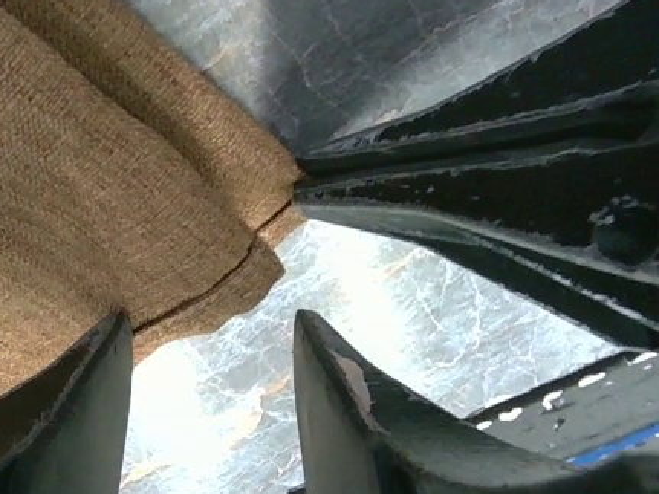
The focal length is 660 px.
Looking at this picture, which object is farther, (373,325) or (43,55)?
(373,325)

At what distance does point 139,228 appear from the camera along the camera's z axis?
5.67 inches

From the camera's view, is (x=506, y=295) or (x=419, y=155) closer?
(x=419, y=155)

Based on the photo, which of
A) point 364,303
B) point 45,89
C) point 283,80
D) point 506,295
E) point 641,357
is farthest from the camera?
point 641,357

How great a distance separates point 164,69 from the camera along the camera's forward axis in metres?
0.127

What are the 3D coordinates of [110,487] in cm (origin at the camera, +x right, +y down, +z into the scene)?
(-3.8, 4.2, 11.1)

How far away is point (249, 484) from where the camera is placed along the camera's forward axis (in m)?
0.238

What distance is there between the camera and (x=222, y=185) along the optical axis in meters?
0.147

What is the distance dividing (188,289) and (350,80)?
0.200ft

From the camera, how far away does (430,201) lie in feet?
0.389

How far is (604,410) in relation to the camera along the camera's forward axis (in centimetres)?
29.4

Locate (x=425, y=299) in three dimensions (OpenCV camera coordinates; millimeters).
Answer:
(28, 16, 208)

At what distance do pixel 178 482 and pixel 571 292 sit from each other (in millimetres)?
145

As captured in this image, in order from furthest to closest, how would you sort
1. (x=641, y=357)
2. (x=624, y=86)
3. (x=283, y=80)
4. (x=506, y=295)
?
(x=641, y=357) > (x=506, y=295) > (x=283, y=80) > (x=624, y=86)

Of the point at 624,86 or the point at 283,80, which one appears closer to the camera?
the point at 624,86

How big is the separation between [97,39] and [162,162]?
2.9 cm

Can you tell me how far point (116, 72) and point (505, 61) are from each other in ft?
0.298

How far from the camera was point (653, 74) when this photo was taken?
92 mm

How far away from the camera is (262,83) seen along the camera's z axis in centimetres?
14.2

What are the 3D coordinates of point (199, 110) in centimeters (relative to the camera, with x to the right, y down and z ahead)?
(-2.7, -2.8, 13.4)

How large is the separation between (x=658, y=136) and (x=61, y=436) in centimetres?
8.6

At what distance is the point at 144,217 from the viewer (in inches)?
5.62

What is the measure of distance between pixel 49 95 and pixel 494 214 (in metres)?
0.083
